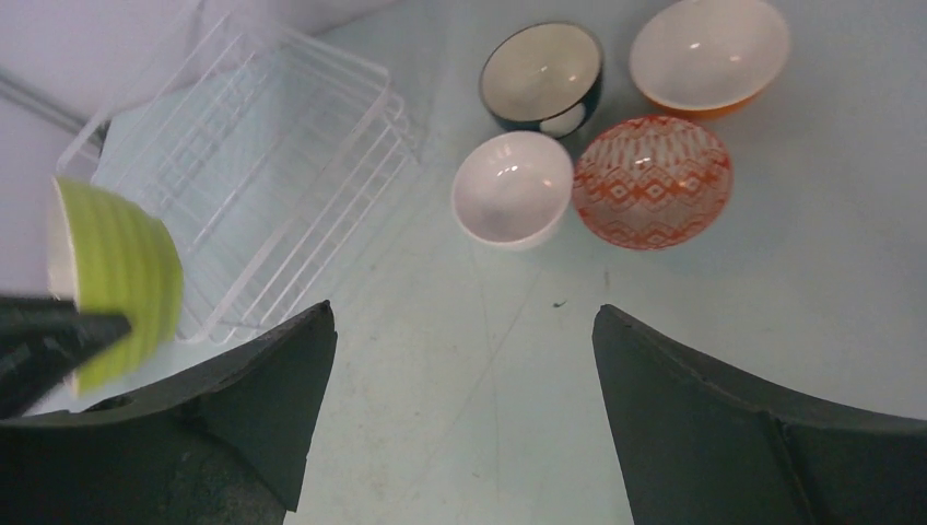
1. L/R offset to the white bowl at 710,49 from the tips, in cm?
21.5 cm to the right
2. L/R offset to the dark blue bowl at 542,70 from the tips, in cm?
7.8 cm to the right
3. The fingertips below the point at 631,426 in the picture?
no
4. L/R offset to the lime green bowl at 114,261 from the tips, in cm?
16.1 cm to the left
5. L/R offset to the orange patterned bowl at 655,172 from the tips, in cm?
16.4 cm to the right
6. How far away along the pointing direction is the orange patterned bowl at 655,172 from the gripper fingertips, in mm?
234 mm
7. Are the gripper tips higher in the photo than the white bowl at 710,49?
no
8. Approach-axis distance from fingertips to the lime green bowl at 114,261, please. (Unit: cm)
5.5 cm
